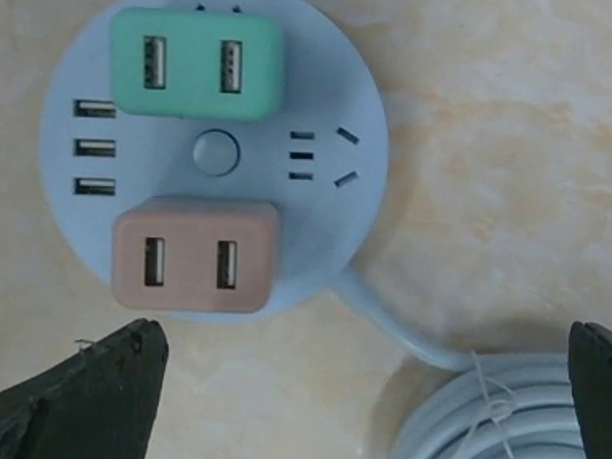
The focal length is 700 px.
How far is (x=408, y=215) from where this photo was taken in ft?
0.82

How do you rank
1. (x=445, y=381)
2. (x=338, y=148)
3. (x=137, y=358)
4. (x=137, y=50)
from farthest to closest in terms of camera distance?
(x=445, y=381) → (x=338, y=148) → (x=137, y=50) → (x=137, y=358)

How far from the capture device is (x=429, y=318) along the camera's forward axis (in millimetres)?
257

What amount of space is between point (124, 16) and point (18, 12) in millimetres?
93

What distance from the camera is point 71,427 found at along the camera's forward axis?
83mm

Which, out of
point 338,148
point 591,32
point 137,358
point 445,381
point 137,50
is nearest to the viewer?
point 137,358

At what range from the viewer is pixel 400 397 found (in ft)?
0.86

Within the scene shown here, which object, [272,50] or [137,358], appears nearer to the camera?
[137,358]

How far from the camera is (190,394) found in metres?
0.26

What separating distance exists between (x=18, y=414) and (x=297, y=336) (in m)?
0.18

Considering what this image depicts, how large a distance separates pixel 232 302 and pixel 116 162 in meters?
0.07

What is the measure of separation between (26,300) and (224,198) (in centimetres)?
9.3

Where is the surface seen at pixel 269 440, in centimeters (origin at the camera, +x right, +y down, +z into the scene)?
(-1.3, 8.0, 26.6)

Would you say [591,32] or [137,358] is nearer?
[137,358]

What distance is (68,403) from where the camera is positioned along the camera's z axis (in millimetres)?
92

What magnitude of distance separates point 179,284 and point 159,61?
0.189 ft

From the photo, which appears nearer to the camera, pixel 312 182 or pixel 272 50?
pixel 272 50

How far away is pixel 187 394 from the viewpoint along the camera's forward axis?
263 millimetres

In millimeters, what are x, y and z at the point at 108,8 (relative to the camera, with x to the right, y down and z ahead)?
(-62, -70, 222)

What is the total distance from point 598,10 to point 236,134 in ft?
0.44

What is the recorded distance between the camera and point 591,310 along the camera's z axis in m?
0.26

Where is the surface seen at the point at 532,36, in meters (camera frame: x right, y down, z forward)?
(0.081, -0.069, 0.239)

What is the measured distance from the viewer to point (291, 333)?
0.849 feet
